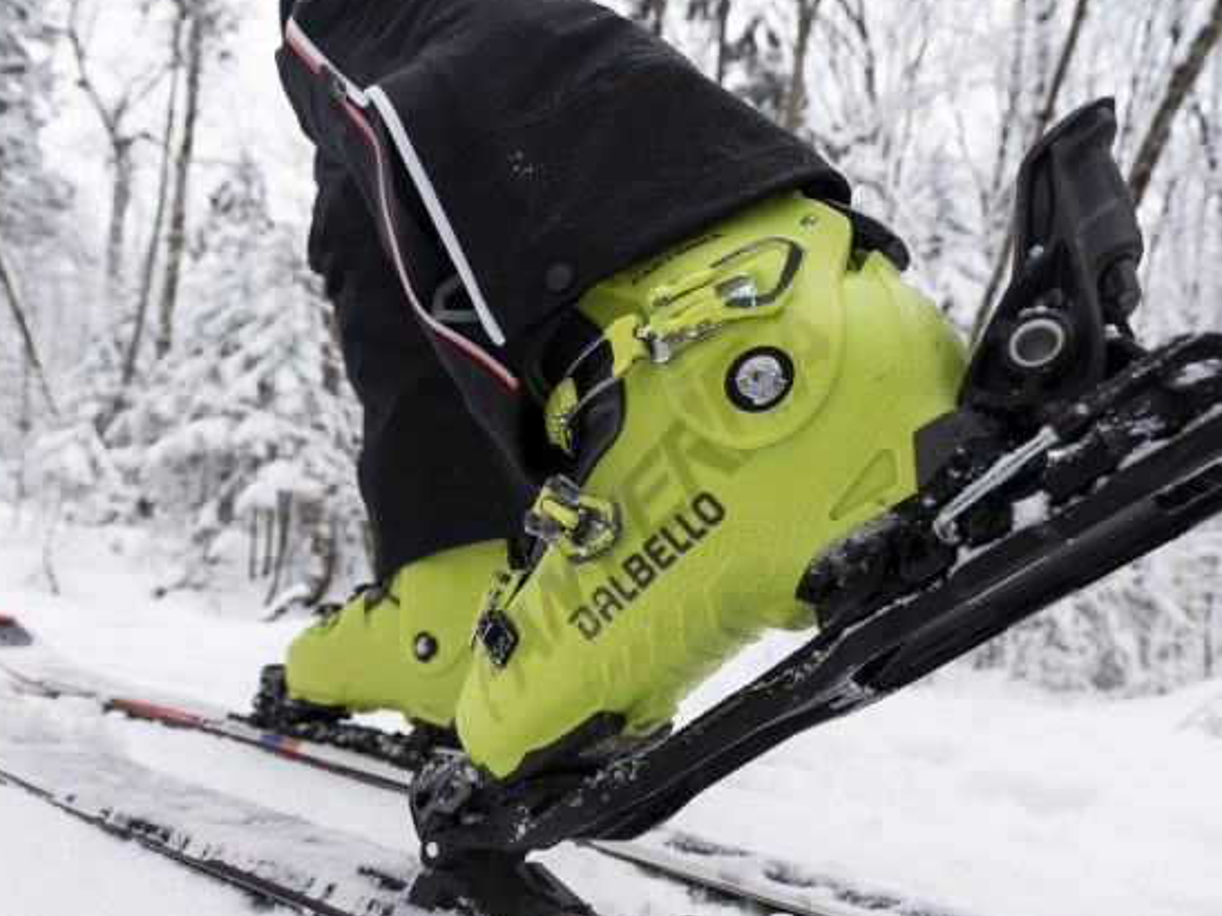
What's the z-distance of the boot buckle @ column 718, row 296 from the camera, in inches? I'd estimate 22.2 in.
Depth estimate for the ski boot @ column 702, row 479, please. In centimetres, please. The depth is 58.5 cm.
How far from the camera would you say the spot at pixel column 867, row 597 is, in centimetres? Looks like 54.5 cm.
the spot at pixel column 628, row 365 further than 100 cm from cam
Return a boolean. false
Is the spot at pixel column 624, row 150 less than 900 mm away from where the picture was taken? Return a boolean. true
